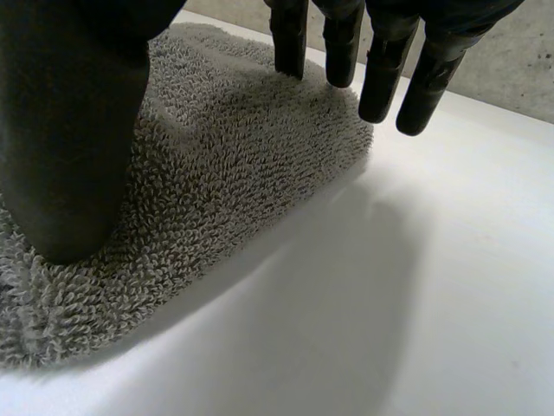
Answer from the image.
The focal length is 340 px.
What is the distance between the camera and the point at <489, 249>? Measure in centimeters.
25.1 cm.
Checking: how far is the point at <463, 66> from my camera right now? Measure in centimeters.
51.1 cm or so.
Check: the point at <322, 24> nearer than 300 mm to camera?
Nope.
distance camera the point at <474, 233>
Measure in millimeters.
I'd say 261 mm.
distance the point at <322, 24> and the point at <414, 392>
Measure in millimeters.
I'd say 611 mm.
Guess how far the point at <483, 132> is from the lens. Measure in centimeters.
Looks like 37.8 cm.
